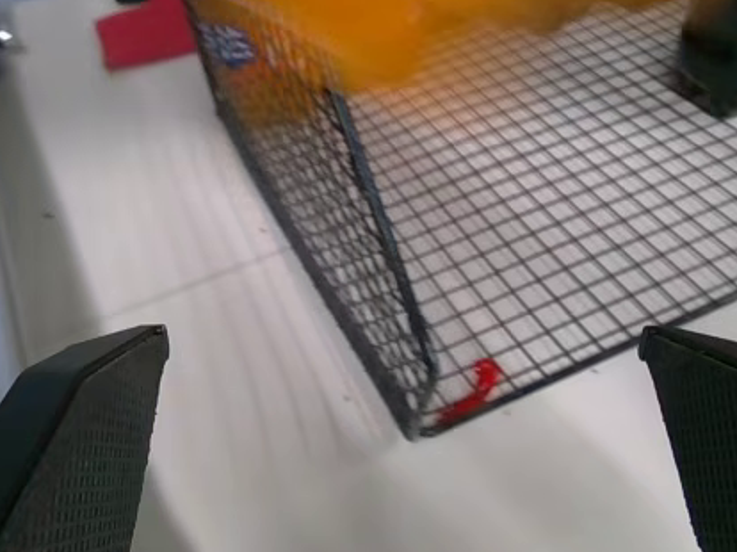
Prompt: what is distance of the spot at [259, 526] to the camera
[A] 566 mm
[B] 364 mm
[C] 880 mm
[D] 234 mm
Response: [D] 234 mm

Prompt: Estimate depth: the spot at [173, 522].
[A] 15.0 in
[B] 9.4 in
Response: [B] 9.4 in

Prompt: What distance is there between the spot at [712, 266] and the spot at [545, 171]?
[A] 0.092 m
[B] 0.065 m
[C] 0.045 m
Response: [A] 0.092 m

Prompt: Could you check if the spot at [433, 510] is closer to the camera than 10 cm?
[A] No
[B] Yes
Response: [A] No

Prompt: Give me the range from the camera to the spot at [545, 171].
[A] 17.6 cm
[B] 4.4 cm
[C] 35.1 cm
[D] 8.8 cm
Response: [C] 35.1 cm

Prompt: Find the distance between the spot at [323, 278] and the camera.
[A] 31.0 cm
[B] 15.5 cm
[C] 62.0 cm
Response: [A] 31.0 cm

